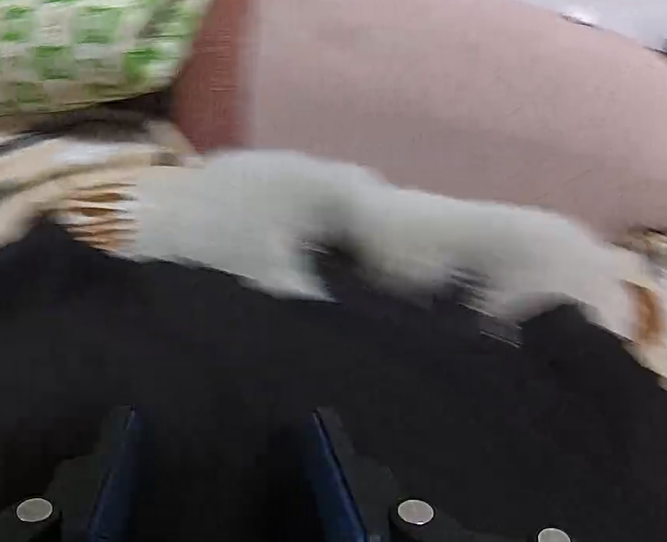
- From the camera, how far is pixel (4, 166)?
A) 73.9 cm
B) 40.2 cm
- B) 40.2 cm
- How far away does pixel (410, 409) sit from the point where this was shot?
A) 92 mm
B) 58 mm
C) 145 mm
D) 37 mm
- C) 145 mm
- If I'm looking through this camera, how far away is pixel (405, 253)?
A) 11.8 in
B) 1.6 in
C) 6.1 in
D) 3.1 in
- A) 11.8 in
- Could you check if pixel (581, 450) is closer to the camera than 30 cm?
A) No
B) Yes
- B) Yes
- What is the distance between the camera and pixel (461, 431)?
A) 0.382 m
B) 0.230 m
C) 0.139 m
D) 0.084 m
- C) 0.139 m
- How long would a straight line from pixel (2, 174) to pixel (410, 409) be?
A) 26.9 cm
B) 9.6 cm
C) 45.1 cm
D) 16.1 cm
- C) 45.1 cm
